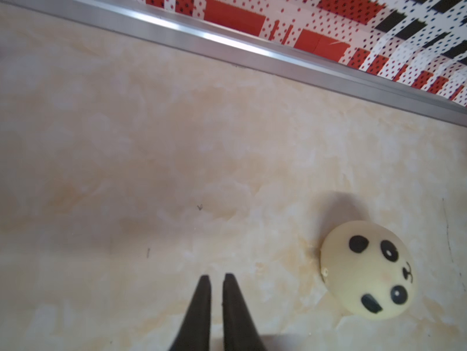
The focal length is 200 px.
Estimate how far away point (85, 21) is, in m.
0.172
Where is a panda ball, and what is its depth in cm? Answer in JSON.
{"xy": [369, 275], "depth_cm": 13.9}
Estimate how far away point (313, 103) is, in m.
0.208
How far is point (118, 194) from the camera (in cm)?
14.4
